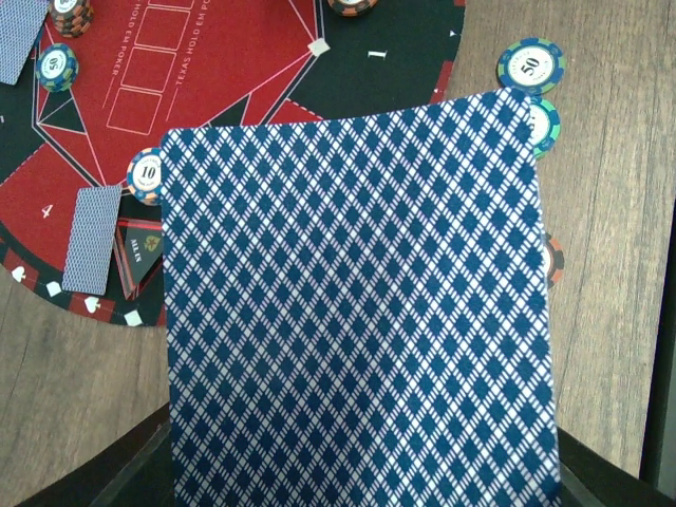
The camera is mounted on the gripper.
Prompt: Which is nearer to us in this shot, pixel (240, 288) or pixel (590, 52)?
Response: pixel (240, 288)

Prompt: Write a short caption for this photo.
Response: A blue-and-white patterned card back fills the view above a red and black poker mat with chips.

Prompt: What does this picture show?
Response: A large blue-and-white patterned item, which looks like a playing card, is in front of the camera, with a round red and black poker mat, more cards and some poker chips on a wood-look surface behind it.

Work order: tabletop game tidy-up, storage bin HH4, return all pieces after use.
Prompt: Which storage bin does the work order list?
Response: Bin HH4

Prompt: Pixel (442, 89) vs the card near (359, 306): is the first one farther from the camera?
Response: yes

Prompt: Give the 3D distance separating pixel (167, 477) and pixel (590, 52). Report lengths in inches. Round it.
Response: 12 inches

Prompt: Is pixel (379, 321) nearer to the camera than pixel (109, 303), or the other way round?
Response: pixel (379, 321)

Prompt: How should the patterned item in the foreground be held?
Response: Gently by its edges, without bending it.

